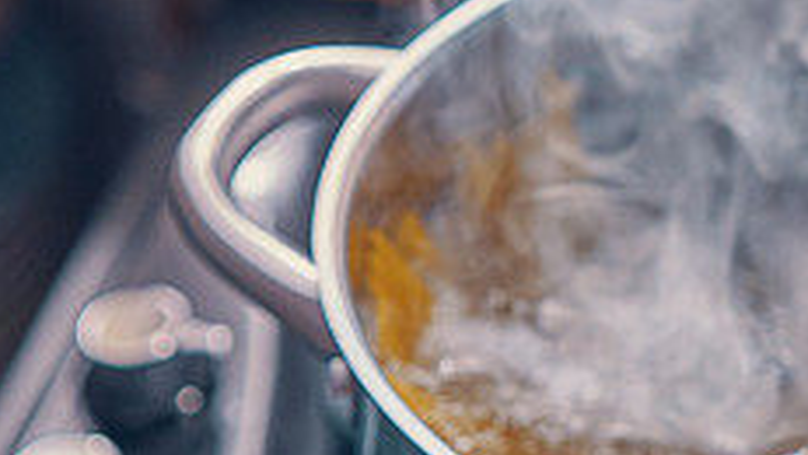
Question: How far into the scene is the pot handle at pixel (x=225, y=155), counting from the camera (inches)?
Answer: 34.4 inches

